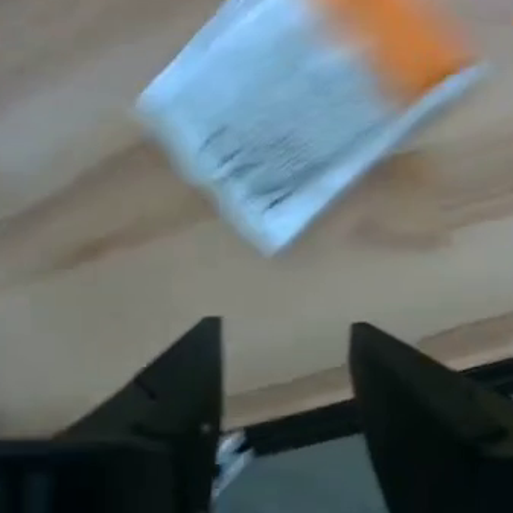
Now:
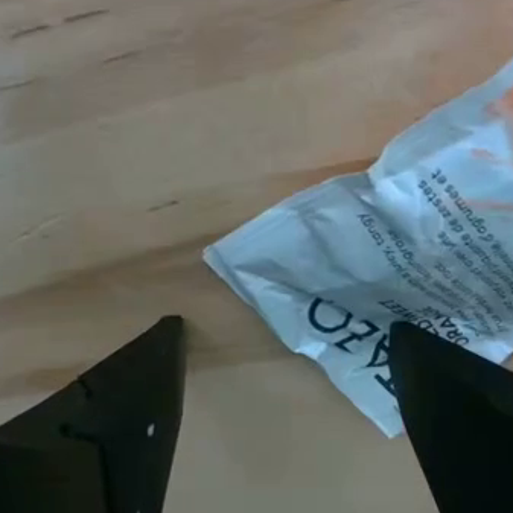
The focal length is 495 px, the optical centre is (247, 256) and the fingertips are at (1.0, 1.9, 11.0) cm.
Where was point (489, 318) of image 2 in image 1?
[321, 148]
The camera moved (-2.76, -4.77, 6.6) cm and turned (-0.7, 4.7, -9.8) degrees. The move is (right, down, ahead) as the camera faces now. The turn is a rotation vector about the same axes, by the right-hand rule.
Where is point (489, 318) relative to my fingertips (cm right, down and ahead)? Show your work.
Match in image 1: (321, 148)
Lens distortion: small
Corrected for the turn = (321, 148) rotated by (0.7, -4.7, 9.8) degrees = (298, 153)
Parallax in x = 298 − 489 = -191 px
Pixels from centre = 298 − 247 = 51 px
Depth = (focal length × move right − pixels from centre × move ahead) / parallax = (495 × (-2.76) − 51 × 6.6) / (-191) = (-1366.2 − 336.6) / (-191) = -1702.8 / (-191) = 8.9 cm
Right of the camera = (x − centre x) × depth / focal length = (489 − 247) × 8.9 / 495 = 4.4 cm
Down from the camera = (y − centre y) × depth / focal length = (318 − 256) × 8.9 / 495 = 1.1 cm
From the fingertips = (right, down, depth) − fingertips = (4.4, 1.1, 8.9) − (1.0, 1.9, 11.0) = (3.4, -0.8, -2.1) cm
Is that point where the fingertips would close? maybe
